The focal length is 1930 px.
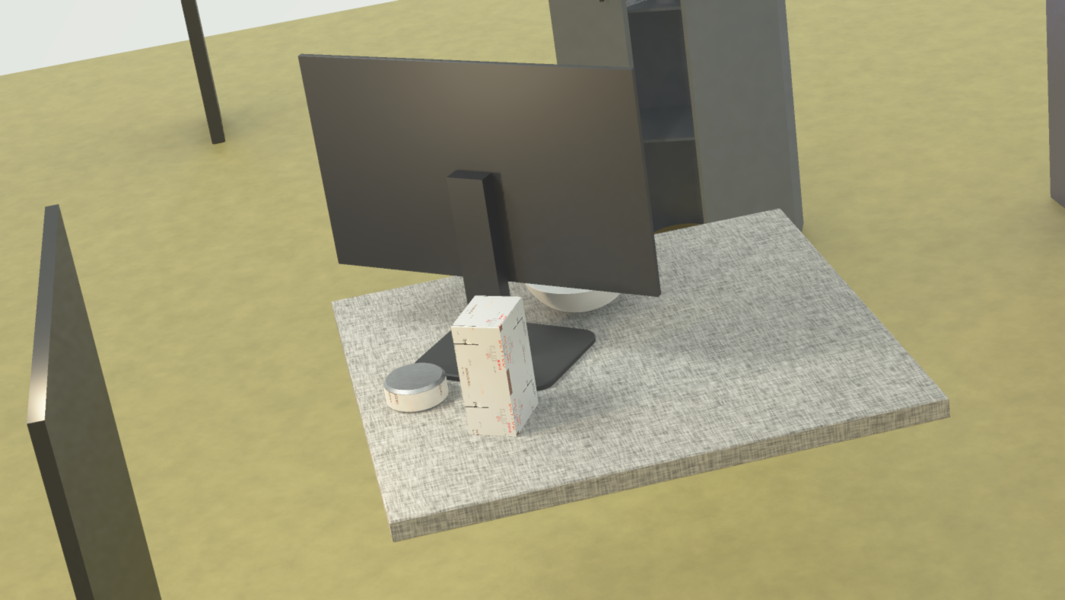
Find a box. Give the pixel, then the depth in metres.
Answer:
(494, 365), 2.436 metres

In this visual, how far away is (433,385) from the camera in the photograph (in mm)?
2564

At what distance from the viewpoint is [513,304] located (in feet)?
8.077

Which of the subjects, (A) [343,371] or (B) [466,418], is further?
(A) [343,371]

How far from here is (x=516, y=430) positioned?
8.118ft

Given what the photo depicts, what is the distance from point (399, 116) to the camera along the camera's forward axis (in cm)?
258.5

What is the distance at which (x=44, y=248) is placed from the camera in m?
2.649

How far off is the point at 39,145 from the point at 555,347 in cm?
384.7

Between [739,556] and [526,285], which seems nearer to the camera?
[526,285]

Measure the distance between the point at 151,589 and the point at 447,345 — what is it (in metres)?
0.645

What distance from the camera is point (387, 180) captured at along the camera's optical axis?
264.5 centimetres

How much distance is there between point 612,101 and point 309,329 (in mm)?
2305

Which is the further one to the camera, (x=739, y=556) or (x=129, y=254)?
(x=129, y=254)

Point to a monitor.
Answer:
(487, 180)

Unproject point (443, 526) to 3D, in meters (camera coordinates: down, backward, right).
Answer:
(0.275, -2.344, -0.108)

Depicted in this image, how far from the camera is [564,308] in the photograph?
275.3 cm

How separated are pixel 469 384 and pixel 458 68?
1.347 ft

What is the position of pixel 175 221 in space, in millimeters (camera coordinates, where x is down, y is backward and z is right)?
(-219, -5368, -994)

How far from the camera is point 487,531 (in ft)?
12.074
